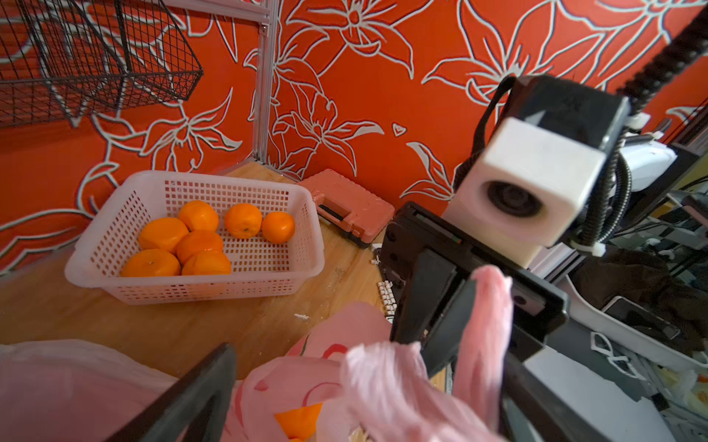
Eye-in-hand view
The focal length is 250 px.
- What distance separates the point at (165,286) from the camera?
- Around 0.371 m.
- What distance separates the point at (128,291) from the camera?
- Around 0.363 m.
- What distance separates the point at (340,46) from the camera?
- Around 0.673 m.
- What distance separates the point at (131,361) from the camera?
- Around 0.325 m.
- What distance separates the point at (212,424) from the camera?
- Around 0.082 m.
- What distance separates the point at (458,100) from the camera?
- Around 0.638 m.
